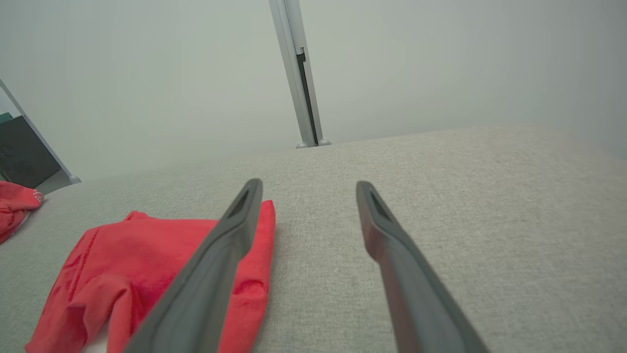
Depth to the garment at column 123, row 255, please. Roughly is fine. 0.22 metres.
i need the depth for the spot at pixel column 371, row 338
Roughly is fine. 0.15 metres.
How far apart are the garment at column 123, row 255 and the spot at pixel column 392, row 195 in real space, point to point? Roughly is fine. 0.27 metres.
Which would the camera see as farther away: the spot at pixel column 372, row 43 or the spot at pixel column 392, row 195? The spot at pixel column 372, row 43.
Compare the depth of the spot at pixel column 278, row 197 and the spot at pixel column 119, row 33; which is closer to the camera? The spot at pixel column 278, row 197.
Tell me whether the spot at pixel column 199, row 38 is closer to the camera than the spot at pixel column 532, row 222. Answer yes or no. No.
